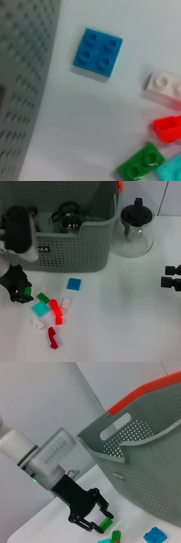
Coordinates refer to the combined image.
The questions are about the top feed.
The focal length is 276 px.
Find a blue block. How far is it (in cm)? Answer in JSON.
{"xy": [97, 52], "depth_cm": 21.6}
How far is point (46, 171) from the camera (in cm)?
21.1
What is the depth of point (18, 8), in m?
0.130
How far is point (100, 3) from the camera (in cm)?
23.5
